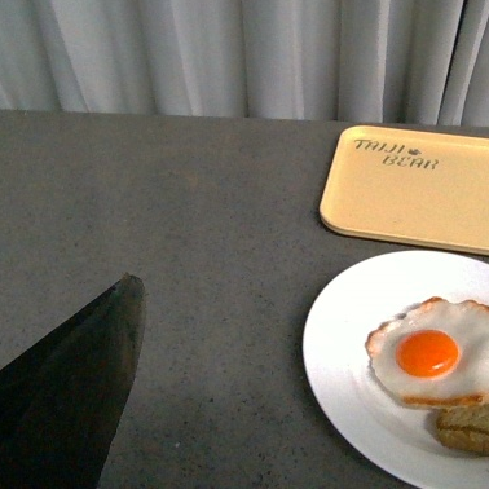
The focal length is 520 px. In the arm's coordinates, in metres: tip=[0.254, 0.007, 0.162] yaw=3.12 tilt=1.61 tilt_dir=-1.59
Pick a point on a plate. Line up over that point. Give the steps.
Plate: at (342, 360)
Spot straight below the gripper: below the image
Offset right in the image ≈ 0.026 m
Offset up in the image ≈ 0.185 m
Image right, in the arm's axes = (cos(yaw), sin(yaw)) = (cos(3.12), sin(3.12)) = (-1.000, 0.022)
Image up, in the arm's axes = (-sin(yaw), cos(yaw)) = (-0.022, -1.000)
Move = offset right × image right + offset up × image up = 0.026 × (-1.000, 0.022) + 0.185 × (-0.022, -1.000) = (-0.030, -0.184) m
Goal = tip + move = (0.254, 0.007) + (-0.030, -0.184) = (0.224, -0.177) m
Distance to move = √((-0.030)² + (-0.184)²) = 0.186 m
Lined up to begin with (within 0.02 m)? 0.186 ≥ 0.02, so no
